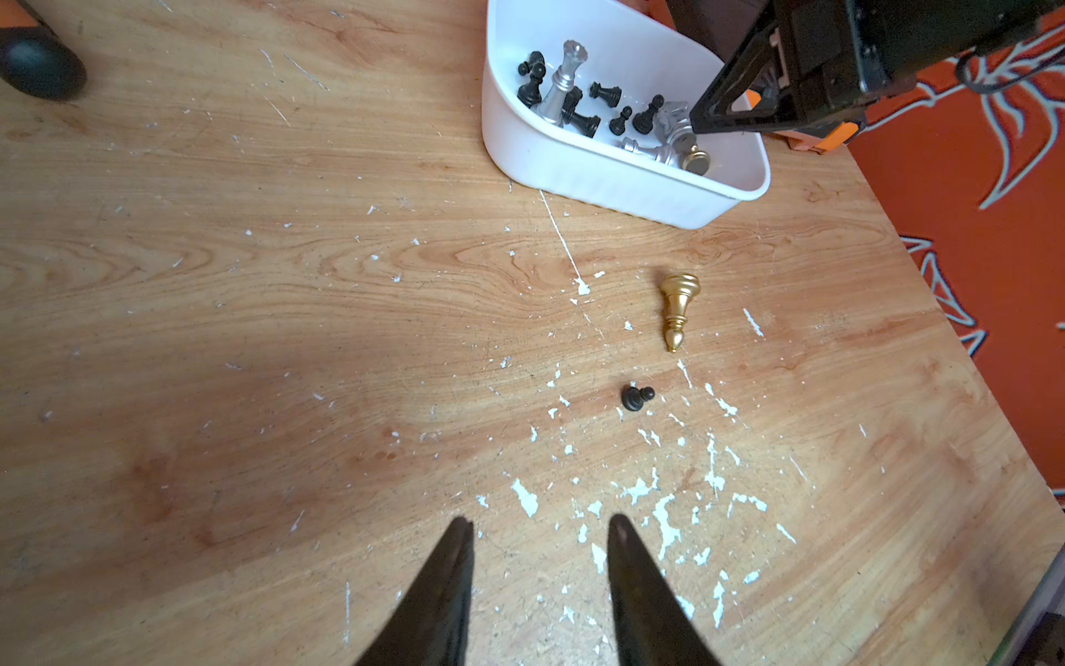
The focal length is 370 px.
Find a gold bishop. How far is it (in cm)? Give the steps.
Location: (676, 307)
Opposite edges: (663, 334), (684, 274)
Apparent span = sqrt((684 - 663)**2 + (334 - 274)**2) = 64 px
Physical span ~ 4.6 cm
Depth = focal length * physical span / apparent span = 370 * 4.6 / 64 = 26.6 cm
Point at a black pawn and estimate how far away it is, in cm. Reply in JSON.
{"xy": [637, 396], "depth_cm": 25.1}
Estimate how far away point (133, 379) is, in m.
0.16
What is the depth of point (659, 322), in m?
0.29
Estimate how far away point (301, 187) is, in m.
0.22
